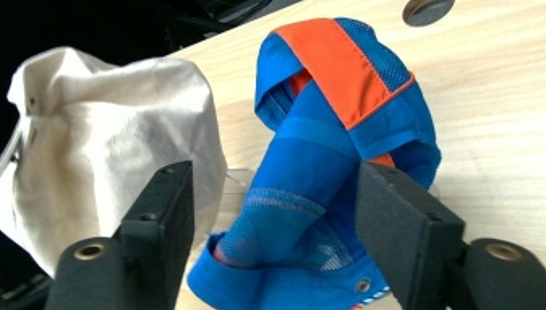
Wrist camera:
**Question:** depth of the cream-white cap seen at 106,148
Answer in inches. A rough figure will do. Use a full sentence.
**Answer:** Along the camera's viewing axis, the cream-white cap seen at 106,148 is 9 in out.

**Question:** Is the spot at pixel 145,276 nearer the camera than the blue cap seen at 323,182 is?
**Answer:** Yes

**Question:** At what distance from the camera does the spot at pixel 120,111 appear, in inches? A rough figure will do. Use a full sentence.
**Answer:** The spot at pixel 120,111 is at a depth of 9 in.

**Question:** Need depth of the spot at pixel 473,232 from the camera. Answer in inches. A rough figure will do. Use a full sentence.
**Answer:** The estimated depth of the spot at pixel 473,232 from the camera is 11 in.

